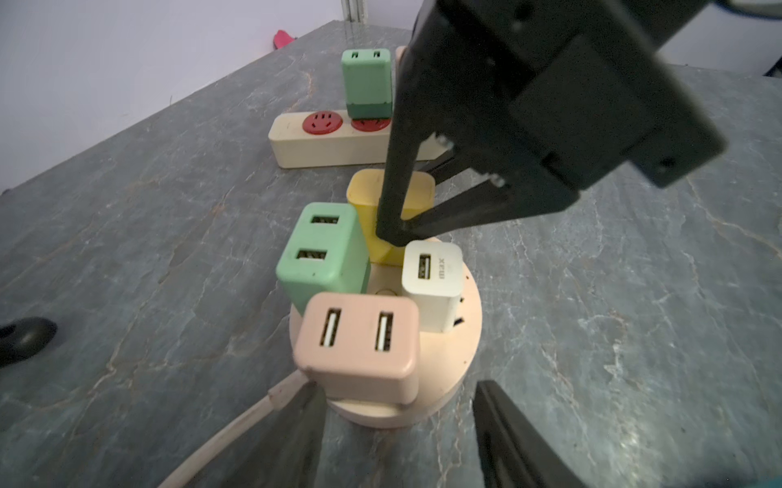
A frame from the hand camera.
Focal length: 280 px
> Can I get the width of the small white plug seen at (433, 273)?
23 millimetres
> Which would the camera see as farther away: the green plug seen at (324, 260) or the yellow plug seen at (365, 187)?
the yellow plug
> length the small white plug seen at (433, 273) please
37 millimetres
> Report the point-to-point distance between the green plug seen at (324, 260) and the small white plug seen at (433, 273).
42 millimetres
